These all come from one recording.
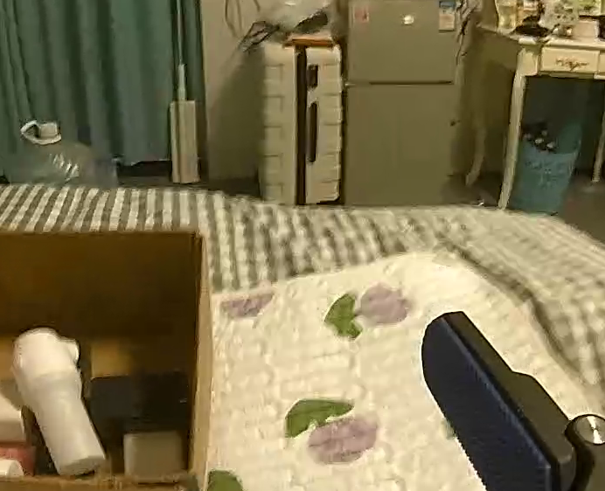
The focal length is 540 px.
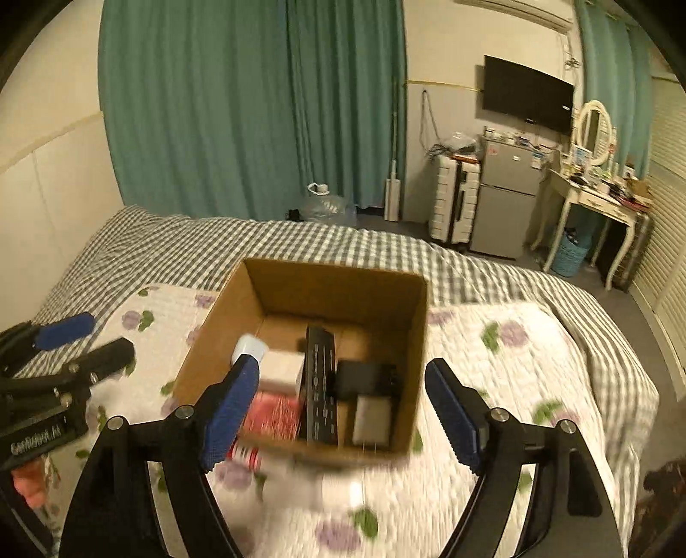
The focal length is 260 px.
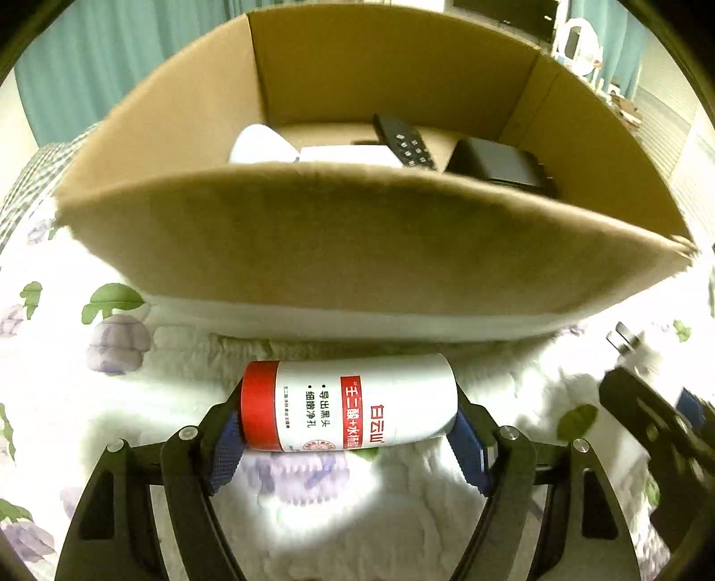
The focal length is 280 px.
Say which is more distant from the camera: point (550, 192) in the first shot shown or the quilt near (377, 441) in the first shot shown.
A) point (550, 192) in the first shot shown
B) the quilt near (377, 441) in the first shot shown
A
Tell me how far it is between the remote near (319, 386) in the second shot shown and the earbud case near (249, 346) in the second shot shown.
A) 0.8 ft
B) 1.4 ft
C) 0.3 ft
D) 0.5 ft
C
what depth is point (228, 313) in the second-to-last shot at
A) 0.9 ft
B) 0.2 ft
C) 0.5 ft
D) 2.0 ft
A
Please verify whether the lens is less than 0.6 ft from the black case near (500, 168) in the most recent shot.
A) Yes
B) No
A
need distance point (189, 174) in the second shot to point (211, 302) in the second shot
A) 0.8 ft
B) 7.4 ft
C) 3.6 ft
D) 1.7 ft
C
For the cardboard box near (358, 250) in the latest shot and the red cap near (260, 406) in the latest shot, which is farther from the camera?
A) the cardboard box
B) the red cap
B
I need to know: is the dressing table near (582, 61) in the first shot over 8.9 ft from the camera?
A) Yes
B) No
B
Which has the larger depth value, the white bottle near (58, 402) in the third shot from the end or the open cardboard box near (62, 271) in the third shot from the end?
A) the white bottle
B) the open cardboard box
B
